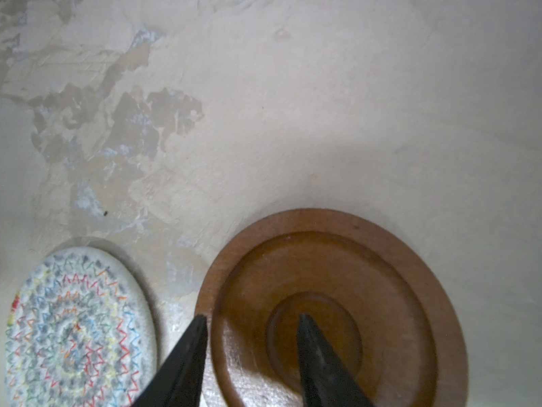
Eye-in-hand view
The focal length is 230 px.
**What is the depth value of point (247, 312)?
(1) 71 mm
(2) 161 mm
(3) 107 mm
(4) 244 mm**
3

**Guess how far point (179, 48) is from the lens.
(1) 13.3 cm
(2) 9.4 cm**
1

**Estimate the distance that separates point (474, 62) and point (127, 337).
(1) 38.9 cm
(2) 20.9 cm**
2

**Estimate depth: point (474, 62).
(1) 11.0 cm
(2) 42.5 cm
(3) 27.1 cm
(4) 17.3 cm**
1

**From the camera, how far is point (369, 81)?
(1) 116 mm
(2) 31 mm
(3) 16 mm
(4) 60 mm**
1

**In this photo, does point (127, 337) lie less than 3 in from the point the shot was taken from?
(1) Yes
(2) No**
2

